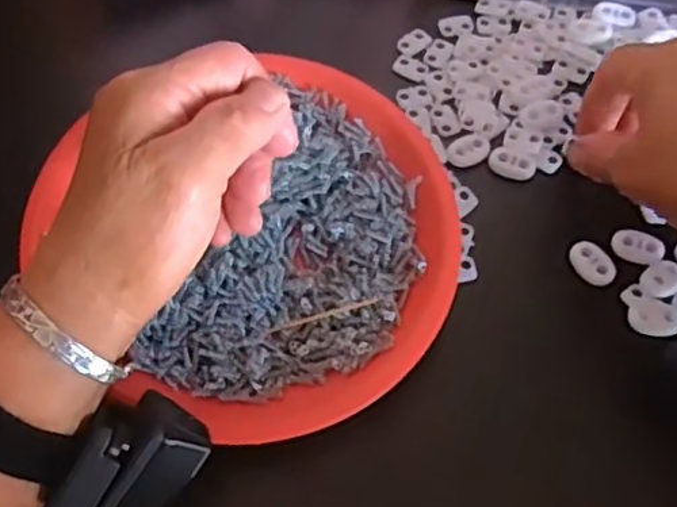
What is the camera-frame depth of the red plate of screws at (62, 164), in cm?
35.7
